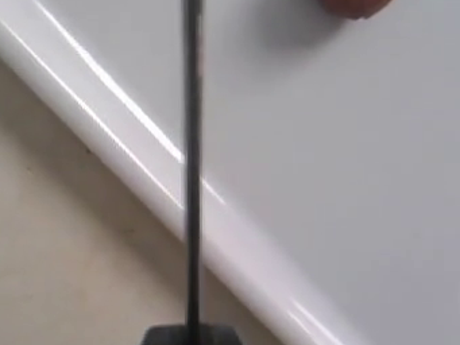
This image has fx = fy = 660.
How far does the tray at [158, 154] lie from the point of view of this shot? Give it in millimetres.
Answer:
180
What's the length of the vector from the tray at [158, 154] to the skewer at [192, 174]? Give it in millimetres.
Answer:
11
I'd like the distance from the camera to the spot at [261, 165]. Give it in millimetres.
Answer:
191
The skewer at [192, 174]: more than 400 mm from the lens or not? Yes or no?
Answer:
no
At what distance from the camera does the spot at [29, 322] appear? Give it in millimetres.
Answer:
176
